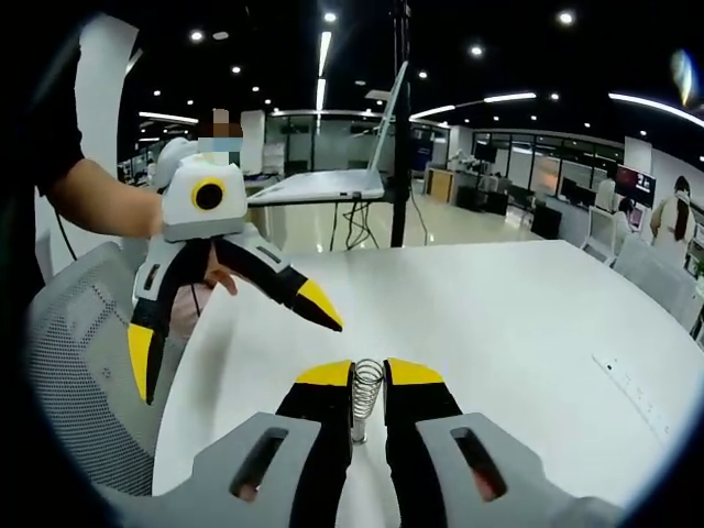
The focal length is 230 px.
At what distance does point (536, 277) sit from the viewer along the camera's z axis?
0.445 meters

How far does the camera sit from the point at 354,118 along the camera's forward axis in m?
4.890

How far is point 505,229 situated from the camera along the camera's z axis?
357.9 centimetres

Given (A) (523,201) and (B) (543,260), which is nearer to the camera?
(B) (543,260)

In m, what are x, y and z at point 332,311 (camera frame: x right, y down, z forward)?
(-0.023, 0.042, 0.186)

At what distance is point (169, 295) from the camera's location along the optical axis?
130 millimetres

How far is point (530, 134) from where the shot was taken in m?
3.911

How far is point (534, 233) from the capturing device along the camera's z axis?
3526 millimetres

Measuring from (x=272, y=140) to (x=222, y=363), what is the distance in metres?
6.019

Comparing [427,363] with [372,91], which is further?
[372,91]

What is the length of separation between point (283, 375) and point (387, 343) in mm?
134

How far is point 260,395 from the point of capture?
19.5cm

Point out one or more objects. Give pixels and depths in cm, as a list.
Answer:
- spring [369,387]: 11.3 cm

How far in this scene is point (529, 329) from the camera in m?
0.289

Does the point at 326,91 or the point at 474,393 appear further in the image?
the point at 326,91

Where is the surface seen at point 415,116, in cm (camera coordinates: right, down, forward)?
(141.0, -373.5, 510.6)

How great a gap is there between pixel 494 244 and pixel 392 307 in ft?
1.542

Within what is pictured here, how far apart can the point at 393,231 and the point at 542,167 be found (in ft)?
18.365
